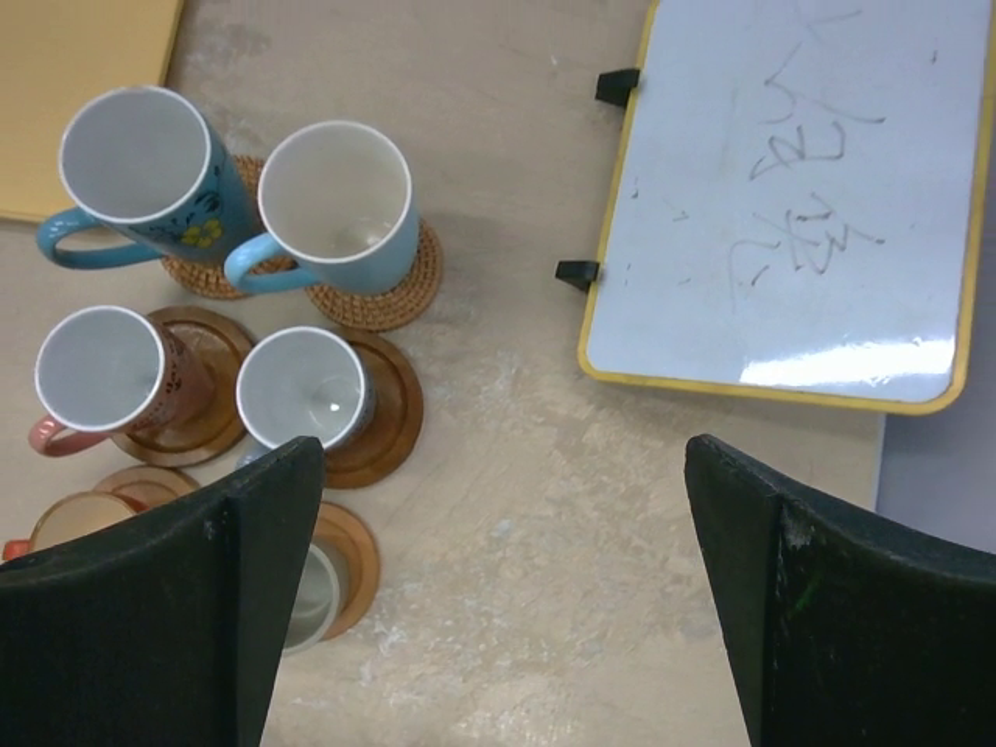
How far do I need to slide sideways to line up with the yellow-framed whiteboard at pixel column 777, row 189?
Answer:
16.3 centimeters right.
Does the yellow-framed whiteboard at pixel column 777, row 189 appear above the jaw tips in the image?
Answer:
Yes.
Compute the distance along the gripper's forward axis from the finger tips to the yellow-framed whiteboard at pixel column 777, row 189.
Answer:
Approx. 23.8 centimeters.
